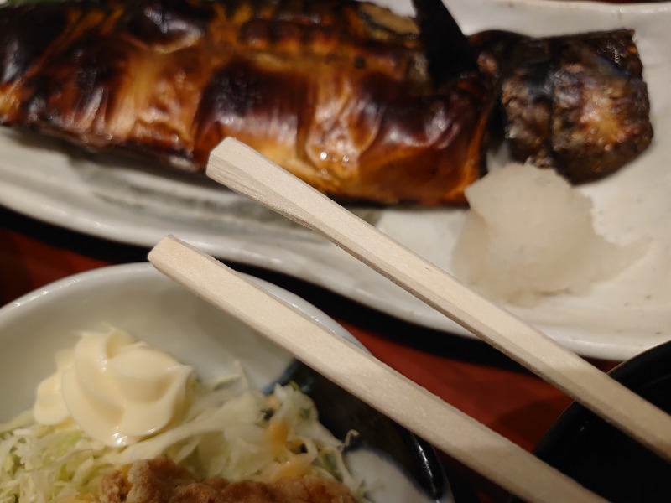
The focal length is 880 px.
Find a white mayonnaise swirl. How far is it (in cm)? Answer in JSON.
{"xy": [113, 389], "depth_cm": 23.1}
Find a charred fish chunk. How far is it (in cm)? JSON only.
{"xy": [569, 100], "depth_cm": 28.6}
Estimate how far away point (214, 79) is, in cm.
29.3
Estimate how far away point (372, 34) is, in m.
0.306
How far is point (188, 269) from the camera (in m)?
0.195
